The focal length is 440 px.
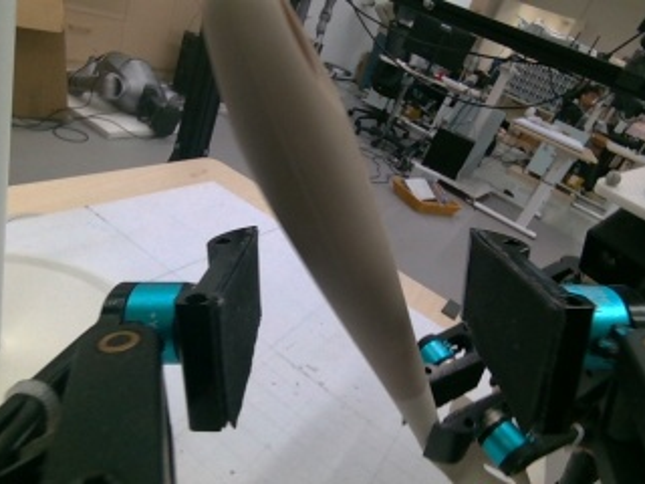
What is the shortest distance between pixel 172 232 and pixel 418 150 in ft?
12.027

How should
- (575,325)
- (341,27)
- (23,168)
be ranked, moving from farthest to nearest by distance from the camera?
(341,27) > (23,168) > (575,325)

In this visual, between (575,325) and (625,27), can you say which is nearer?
(575,325)

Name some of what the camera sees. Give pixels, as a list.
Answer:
- spatula (297, 130)

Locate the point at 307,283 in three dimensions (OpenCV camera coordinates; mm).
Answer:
(-17, 46, 491)

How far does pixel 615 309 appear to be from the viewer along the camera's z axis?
0.073 metres

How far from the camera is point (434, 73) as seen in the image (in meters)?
4.010

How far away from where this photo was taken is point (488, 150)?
412.5 centimetres

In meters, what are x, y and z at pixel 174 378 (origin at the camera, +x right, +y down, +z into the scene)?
(-0.110, 0.101, 0.322)

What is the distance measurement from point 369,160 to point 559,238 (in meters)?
1.667

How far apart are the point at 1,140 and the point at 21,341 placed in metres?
0.148

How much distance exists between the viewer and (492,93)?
380.8cm

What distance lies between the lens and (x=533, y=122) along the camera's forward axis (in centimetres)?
352.9

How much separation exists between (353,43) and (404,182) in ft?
8.685

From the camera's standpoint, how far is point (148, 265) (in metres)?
0.418

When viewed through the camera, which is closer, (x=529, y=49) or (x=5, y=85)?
(x=5, y=85)

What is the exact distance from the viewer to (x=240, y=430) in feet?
1.001

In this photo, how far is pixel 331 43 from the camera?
15.010 feet
